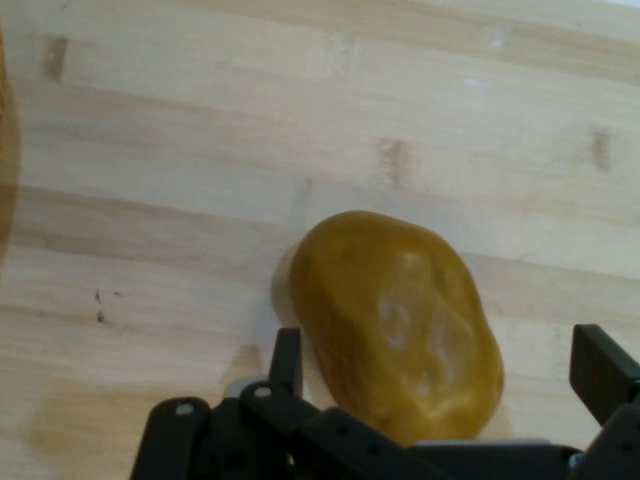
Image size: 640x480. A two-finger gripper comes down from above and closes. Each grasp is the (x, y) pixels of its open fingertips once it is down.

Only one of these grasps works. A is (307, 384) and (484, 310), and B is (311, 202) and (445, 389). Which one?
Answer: A

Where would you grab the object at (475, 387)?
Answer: [[287, 371], [485, 285]]

